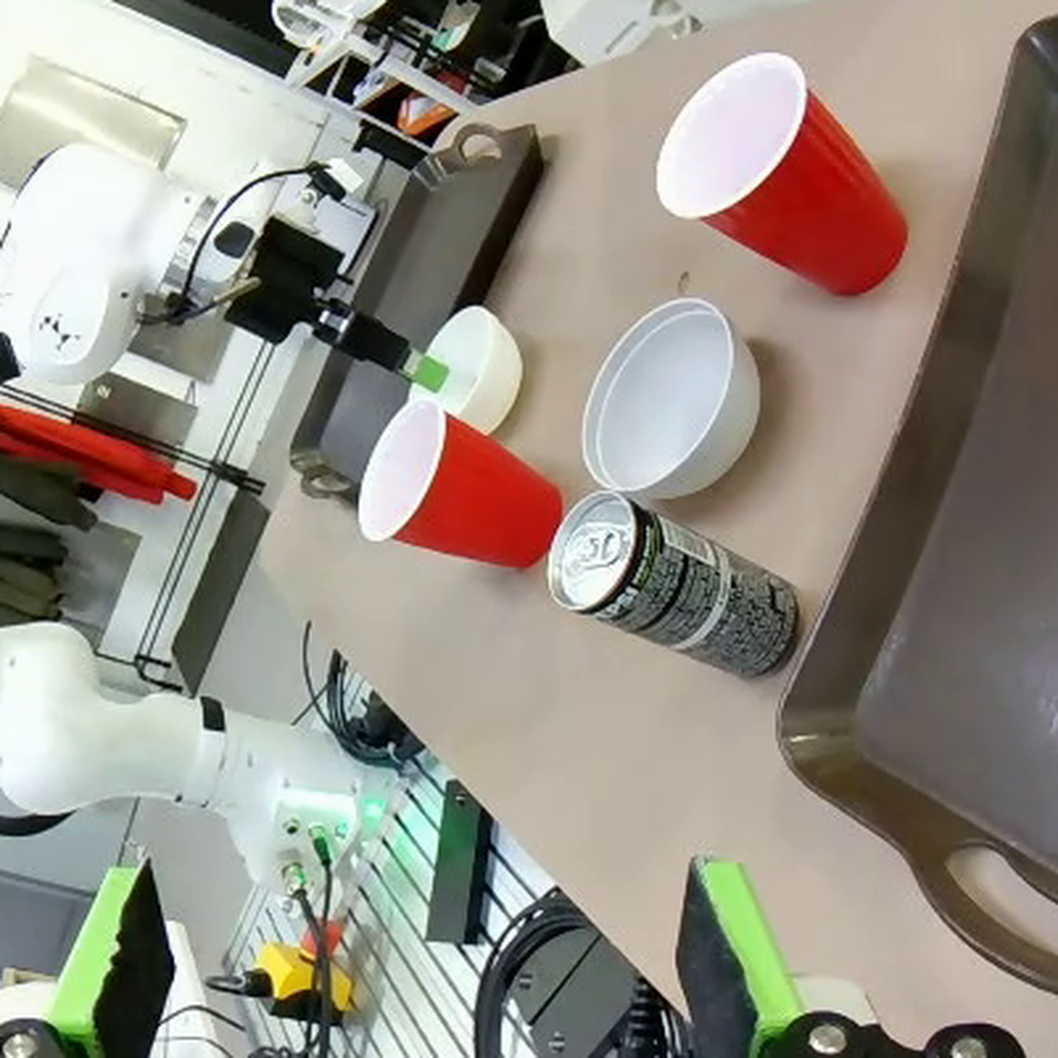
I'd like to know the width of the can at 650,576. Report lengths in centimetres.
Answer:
4.9 cm
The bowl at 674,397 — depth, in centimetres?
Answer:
52.9 cm
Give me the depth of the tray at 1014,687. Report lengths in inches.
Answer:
12.2 in
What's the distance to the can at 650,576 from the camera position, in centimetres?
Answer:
37.0 cm
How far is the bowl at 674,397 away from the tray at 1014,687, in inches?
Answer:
10.9 in
